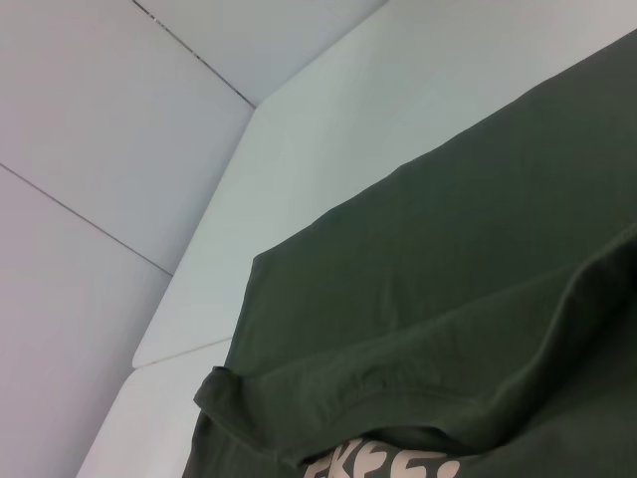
1. The shirt seen at (468, 299) is how far from the camera? No need to be exact.
Roughly 0.43 m
2. If I'm looking through this camera, how far away is the spot at pixel (166, 242)? No need to be exact.
Roughly 1.03 m
3. What's the depth of the spot at pixel (589, 392) in this frame? No need to be exact.
Roughly 0.32 m
4. camera to the spot at pixel (480, 398) longer than camera to the spot at pixel (92, 17)? Reply YES or NO.
NO
5. Is the spot at pixel (132, 43) nearer the camera than the spot at pixel (314, 433) is? Reply YES or NO.
NO
